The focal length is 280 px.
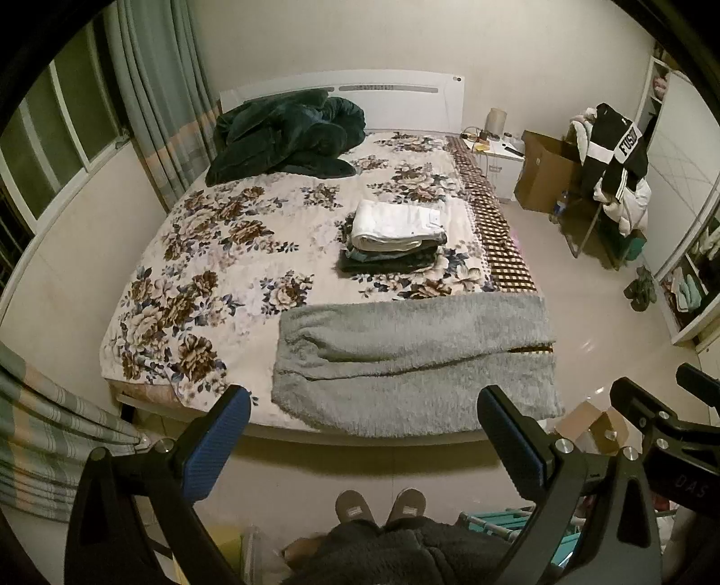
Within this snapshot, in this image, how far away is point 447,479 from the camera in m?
0.93

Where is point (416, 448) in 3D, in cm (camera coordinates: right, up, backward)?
(22.8, -59.5, -101.4)

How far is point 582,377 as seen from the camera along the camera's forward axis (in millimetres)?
1158

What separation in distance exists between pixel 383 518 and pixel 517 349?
82.9 centimetres

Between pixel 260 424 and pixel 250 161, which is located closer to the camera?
pixel 260 424

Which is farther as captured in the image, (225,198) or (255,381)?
(225,198)

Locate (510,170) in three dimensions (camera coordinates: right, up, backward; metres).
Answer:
(1.113, 1.009, -1.674)

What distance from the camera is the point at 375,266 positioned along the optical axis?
0.94m

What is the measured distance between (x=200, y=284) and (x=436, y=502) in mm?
1293

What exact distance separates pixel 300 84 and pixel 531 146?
182.0 cm

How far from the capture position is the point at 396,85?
1.48 m

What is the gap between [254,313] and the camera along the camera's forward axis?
86.1 cm

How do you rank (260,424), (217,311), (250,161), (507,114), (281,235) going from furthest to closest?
(507,114) → (250,161) → (281,235) → (217,311) → (260,424)

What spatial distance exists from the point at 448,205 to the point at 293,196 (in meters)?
0.71

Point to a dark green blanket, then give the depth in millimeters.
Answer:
[288,135], 1199 millimeters

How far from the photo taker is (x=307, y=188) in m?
1.24

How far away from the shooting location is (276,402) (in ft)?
2.38

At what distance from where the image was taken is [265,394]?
2.420ft

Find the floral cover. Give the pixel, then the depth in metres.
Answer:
[203,270], 0.977 metres
